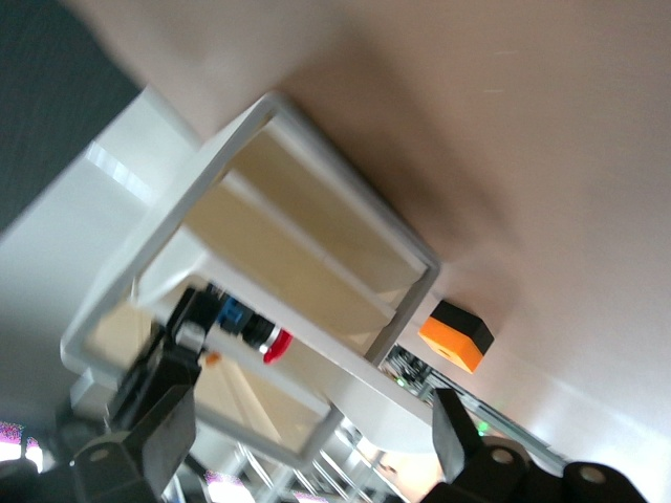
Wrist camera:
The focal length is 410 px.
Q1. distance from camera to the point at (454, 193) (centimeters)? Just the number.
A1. 33.4

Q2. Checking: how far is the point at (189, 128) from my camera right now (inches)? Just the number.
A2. 29.7

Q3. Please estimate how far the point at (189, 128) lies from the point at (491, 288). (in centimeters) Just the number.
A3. 60.7

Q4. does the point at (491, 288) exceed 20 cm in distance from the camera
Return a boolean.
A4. True

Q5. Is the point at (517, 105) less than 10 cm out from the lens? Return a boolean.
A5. False

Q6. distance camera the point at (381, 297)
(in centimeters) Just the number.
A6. 48.6

